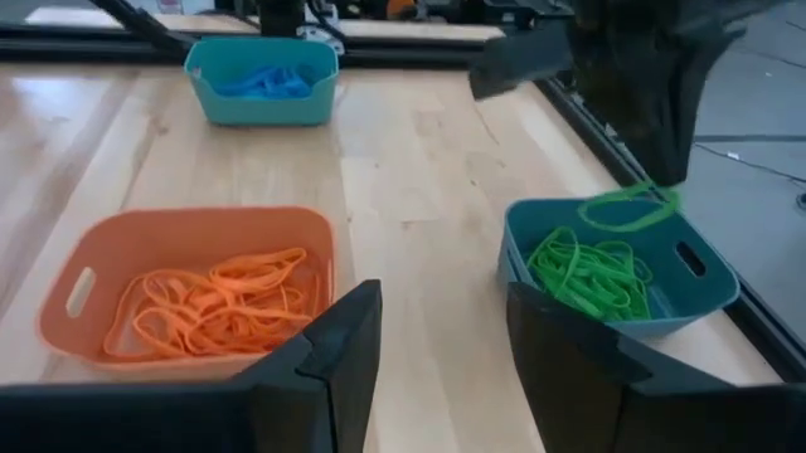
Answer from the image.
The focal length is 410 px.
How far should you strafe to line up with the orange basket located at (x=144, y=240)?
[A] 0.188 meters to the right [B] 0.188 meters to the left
B
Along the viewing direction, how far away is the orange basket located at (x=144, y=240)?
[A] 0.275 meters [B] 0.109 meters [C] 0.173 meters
A
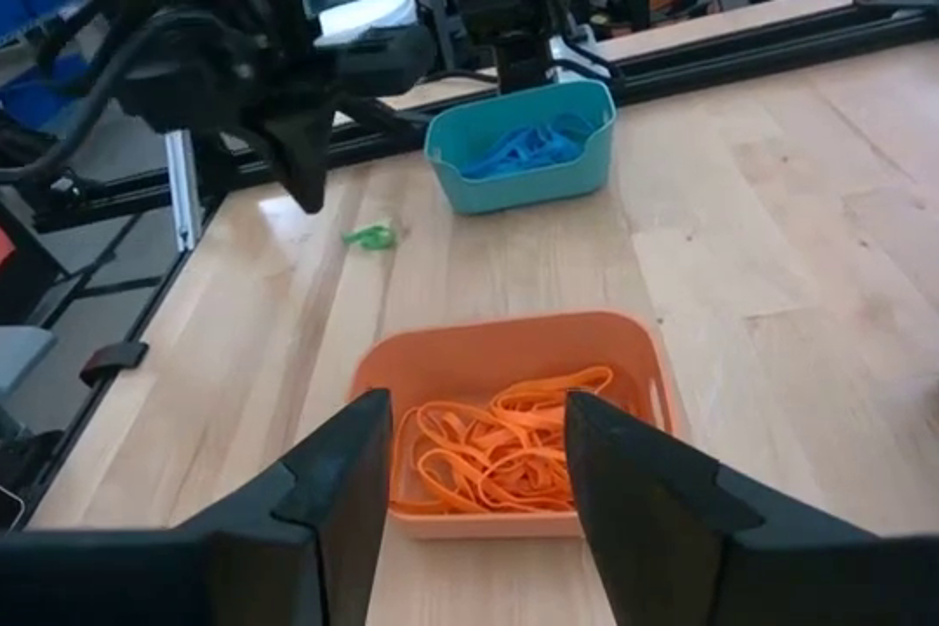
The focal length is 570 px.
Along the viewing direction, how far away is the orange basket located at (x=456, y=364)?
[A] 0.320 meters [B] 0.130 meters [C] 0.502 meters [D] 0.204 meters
A
